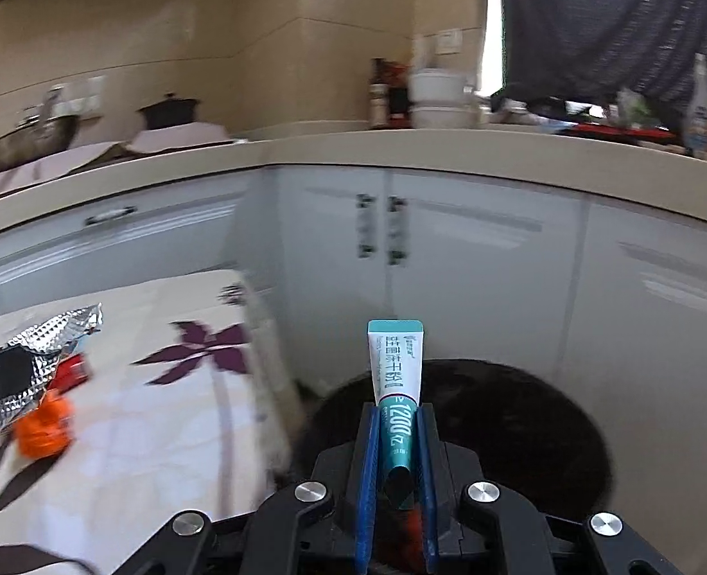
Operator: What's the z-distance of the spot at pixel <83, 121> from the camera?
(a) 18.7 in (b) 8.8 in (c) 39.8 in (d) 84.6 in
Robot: c
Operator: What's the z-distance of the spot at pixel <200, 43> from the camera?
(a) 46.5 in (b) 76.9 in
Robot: a
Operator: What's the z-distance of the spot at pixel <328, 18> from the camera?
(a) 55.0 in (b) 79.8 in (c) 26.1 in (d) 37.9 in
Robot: d
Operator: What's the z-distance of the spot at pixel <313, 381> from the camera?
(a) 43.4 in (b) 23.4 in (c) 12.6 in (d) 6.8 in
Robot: a
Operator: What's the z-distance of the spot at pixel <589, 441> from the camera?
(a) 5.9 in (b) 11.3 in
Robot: b
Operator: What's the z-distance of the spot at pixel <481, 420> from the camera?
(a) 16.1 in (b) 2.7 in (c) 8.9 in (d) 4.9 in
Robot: a
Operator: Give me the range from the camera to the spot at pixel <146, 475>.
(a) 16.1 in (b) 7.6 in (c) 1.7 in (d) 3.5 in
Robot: b
